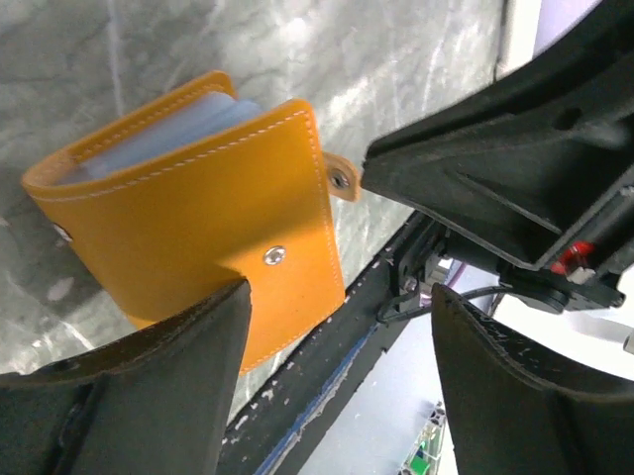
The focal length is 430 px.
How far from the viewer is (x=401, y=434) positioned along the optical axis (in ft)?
1.920

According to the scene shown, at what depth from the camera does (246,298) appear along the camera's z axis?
0.145m

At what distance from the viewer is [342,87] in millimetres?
216

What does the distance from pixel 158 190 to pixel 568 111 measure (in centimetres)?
12.3

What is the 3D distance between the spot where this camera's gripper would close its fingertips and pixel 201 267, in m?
0.046

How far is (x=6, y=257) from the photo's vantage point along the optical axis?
0.125 metres

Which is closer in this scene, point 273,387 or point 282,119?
point 282,119

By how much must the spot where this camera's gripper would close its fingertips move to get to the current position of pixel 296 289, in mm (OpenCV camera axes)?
(-15, 2, 17)

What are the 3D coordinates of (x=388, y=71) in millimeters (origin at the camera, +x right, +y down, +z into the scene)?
(42, -96, 246)

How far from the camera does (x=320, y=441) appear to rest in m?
0.346

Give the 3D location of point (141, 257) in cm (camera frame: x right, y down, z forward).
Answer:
(-5.0, 0.6, 12.8)

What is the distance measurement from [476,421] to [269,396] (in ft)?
0.642

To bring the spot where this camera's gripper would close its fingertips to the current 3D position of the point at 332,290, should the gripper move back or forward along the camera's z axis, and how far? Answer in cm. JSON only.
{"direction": "forward", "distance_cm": 3.0}

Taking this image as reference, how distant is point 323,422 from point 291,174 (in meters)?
0.258

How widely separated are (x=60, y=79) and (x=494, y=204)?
149 millimetres

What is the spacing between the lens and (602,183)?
13.2 centimetres

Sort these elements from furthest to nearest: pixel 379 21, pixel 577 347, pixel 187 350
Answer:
pixel 577 347 > pixel 379 21 > pixel 187 350

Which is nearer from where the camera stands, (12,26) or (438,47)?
(12,26)

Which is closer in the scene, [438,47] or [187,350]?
[187,350]

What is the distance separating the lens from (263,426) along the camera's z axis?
270 mm

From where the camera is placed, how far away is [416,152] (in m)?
0.160

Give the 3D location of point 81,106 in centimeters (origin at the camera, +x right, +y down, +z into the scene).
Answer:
(-6.6, -3.7, 12.7)

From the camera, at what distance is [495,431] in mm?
75

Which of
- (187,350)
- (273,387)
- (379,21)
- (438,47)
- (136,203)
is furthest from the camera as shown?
(438,47)

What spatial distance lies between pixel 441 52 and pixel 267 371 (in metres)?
0.240

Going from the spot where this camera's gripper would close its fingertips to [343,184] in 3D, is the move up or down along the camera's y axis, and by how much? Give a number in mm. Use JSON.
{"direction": "up", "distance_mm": 42}

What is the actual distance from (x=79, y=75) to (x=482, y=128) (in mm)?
126
